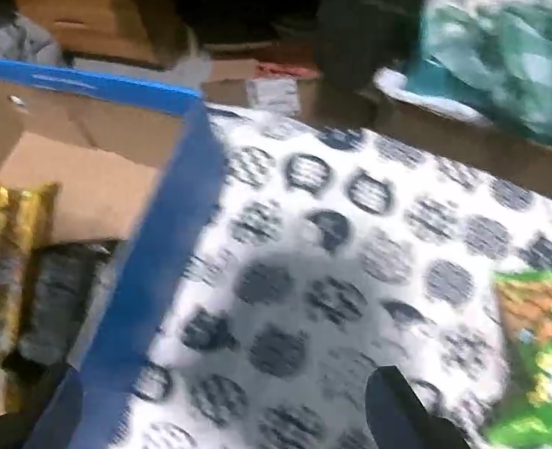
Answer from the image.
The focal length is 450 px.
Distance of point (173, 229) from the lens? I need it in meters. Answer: Approximately 0.272 m
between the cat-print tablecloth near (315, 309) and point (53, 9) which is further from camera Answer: Point (53, 9)
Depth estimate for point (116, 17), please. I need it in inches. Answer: Approximately 29.4 in
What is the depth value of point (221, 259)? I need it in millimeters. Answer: Approximately 325 mm
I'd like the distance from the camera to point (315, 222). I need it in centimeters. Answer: Approximately 32.1 cm
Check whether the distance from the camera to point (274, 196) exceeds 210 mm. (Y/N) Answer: Y
